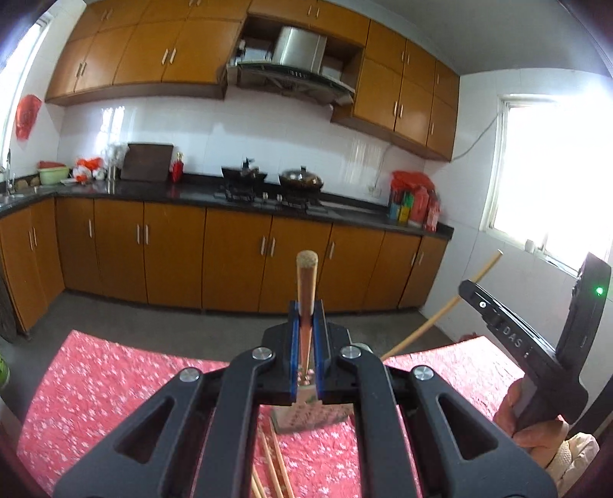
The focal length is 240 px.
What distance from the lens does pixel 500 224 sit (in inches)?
56.53

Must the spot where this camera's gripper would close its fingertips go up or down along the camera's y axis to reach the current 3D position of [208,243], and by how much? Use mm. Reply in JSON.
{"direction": "up", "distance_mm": 76}

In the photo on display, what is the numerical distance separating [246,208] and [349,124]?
1119 millimetres

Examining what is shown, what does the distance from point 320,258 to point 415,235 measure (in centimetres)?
79.5

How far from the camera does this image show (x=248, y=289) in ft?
4.743

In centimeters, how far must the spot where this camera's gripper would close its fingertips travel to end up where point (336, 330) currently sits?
3.8

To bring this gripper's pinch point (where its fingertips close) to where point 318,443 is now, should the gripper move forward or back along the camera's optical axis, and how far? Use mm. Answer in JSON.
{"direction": "forward", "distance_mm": 147}

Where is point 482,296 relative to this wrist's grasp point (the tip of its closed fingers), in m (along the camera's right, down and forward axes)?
(0.163, 0.008, 0.039)

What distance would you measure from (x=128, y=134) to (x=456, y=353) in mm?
2364

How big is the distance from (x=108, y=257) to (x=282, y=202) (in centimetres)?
119.7

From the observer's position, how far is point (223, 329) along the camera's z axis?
135.2 cm

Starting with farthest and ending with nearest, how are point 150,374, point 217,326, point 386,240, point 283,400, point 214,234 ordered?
point 386,240 → point 217,326 → point 214,234 → point 150,374 → point 283,400

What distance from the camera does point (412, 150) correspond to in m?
1.936

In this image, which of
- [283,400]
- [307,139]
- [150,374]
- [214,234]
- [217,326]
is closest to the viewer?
[283,400]

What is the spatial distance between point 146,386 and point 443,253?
2192 mm

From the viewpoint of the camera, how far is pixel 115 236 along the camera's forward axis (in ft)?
3.494

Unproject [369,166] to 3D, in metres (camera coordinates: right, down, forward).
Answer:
(0.573, -0.755, 1.987)

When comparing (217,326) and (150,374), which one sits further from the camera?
(217,326)

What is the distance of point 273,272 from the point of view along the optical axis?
1.452 metres

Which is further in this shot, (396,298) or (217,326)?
(396,298)

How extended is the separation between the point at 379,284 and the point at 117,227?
185.4 cm

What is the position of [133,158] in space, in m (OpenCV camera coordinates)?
(-1.311, -0.696, 1.339)

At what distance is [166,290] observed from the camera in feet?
4.218

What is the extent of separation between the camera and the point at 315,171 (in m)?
1.872

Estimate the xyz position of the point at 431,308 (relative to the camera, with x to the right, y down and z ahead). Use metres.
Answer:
(1.184, 0.548, 1.945)

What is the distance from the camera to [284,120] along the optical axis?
165.1cm

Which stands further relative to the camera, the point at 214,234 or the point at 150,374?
the point at 214,234
